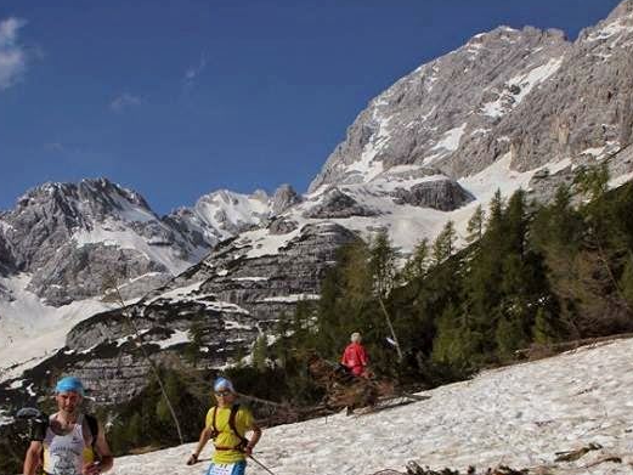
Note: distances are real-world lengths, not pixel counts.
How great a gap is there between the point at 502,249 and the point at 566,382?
55.1 metres

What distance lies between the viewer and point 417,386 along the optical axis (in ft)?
73.6

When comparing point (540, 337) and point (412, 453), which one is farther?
point (540, 337)

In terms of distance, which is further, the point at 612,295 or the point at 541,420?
the point at 612,295

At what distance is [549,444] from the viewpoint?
33.2ft

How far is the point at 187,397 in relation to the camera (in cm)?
5577

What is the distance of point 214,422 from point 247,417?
487 mm

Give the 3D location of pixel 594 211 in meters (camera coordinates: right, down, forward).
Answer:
(24.67, -2.22, 64.55)

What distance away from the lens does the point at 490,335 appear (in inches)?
2199

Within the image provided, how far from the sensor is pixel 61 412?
6849 millimetres

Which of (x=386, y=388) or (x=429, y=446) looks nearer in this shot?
(x=429, y=446)

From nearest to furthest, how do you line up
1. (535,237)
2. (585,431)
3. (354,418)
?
(585,431)
(354,418)
(535,237)

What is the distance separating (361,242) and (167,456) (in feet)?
180

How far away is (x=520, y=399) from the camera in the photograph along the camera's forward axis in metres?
15.3

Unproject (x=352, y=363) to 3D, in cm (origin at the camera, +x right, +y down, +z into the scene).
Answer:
(105, 371, 2069)

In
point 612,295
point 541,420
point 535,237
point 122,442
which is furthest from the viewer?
point 535,237

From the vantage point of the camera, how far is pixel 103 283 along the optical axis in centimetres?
3809

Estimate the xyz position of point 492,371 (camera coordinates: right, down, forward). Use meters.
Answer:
(5.99, 4.58, 24.40)

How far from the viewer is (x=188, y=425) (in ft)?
136

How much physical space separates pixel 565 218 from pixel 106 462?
5928 centimetres

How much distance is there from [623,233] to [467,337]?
43.7 ft

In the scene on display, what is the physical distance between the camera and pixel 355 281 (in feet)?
201

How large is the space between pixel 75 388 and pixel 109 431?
206 ft
